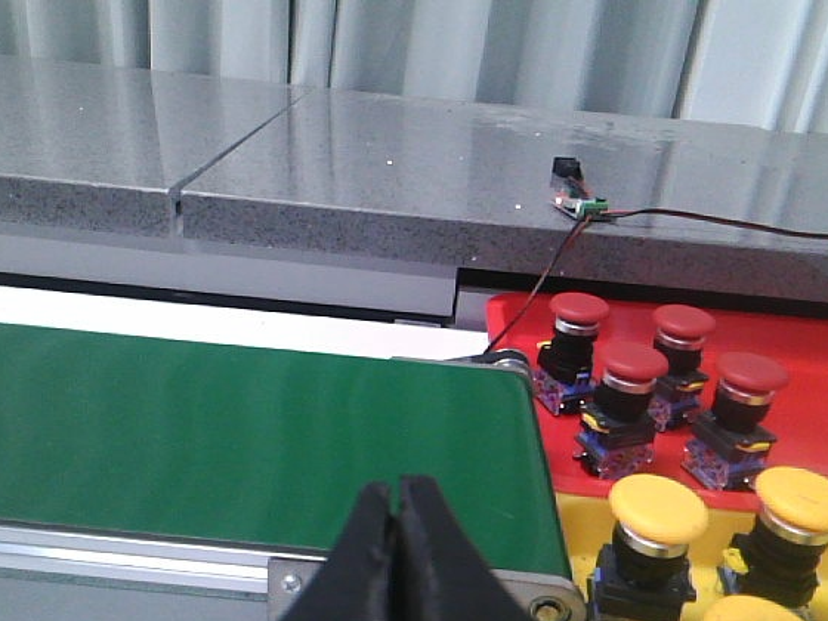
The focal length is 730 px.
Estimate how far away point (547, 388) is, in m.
0.486
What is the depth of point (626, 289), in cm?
57.3
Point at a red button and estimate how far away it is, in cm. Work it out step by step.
Position in the image: (753, 373)
Opposite edges: (719, 371), (787, 371)
Span in the image = 787 - 719 = 68 px
Real span: about 3.5 cm
Depth = focal length * real span / span in the image = 730 * 3.5 / 68 = 37.6 cm
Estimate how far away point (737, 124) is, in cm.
109.0
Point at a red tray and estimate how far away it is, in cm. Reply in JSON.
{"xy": [818, 417], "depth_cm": 50.9}
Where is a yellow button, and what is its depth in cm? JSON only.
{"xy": [654, 506], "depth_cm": 28.7}
